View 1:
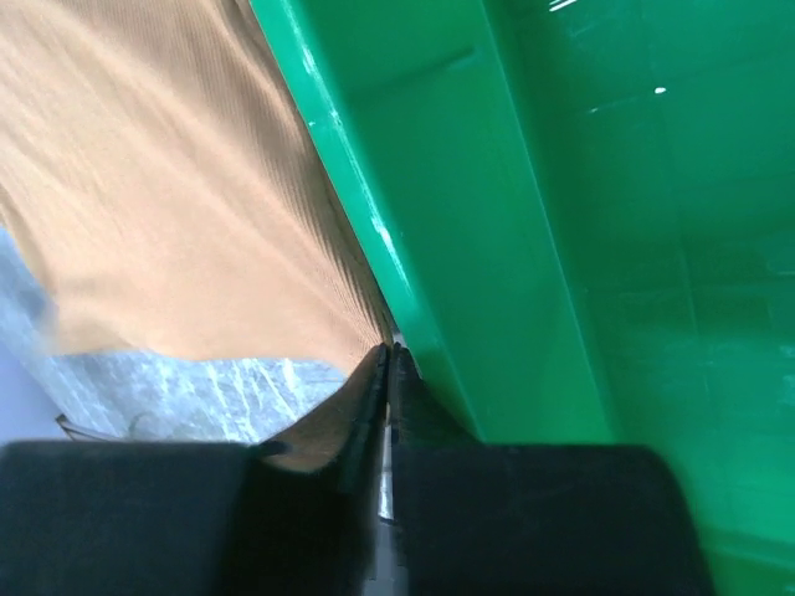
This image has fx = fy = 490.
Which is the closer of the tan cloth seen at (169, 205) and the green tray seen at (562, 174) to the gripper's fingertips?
green tray
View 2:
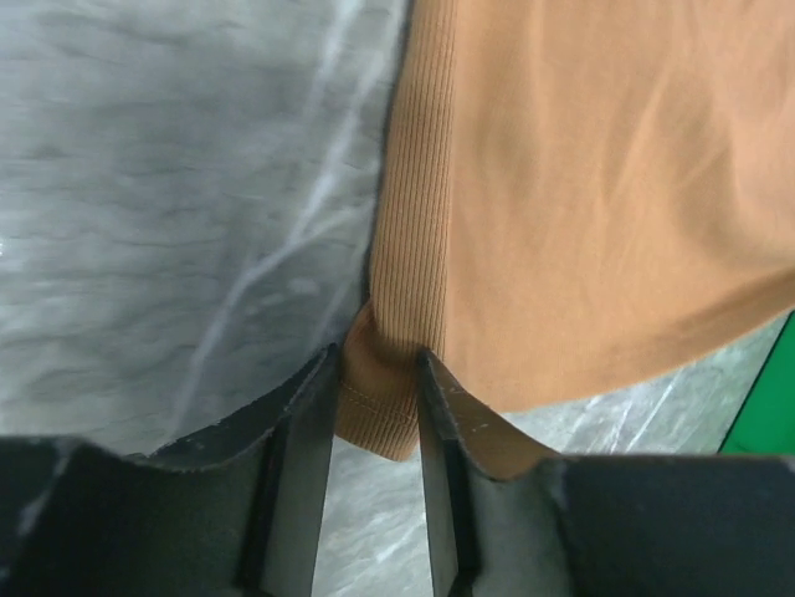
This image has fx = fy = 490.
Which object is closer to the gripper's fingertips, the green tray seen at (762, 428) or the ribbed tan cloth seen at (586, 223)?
ribbed tan cloth
